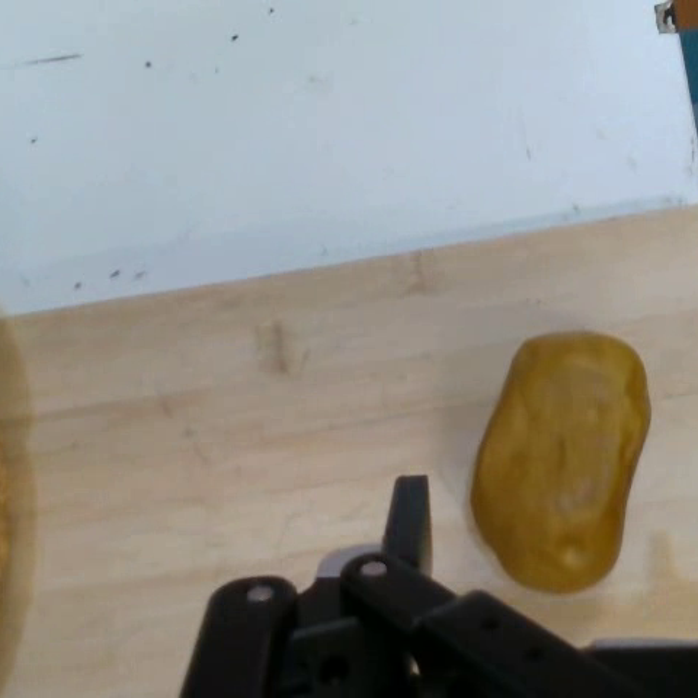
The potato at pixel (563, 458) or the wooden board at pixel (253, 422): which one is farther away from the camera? the wooden board
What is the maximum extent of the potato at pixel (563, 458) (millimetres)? 93 millimetres
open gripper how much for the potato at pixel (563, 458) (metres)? 0.054 metres
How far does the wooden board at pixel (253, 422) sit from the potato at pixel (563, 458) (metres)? 0.136 metres
